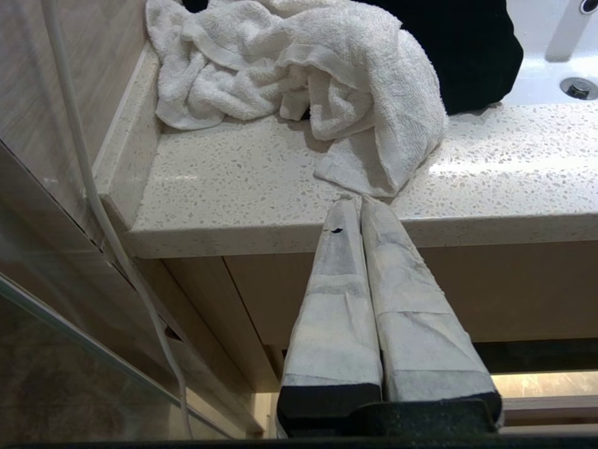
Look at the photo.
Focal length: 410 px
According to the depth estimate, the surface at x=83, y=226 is 268 millimeters from the camera.
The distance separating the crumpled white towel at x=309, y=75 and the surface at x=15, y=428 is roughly 315 millimeters.
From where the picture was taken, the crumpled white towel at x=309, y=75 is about 327 millimeters away.
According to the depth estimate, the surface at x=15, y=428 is 256 millimeters from the camera.
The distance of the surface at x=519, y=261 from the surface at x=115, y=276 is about 368 millimeters.
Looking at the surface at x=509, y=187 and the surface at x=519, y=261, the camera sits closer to the surface at x=509, y=187.
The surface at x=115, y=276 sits 314 millimeters from the camera.
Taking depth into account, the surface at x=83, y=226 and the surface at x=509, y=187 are 308 millimeters apart.
